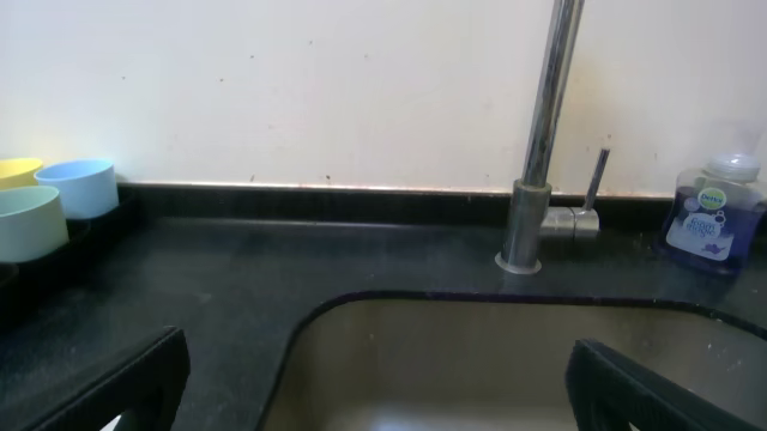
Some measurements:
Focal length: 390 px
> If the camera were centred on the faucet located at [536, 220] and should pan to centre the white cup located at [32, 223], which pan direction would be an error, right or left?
right
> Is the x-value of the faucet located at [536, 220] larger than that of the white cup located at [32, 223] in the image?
yes
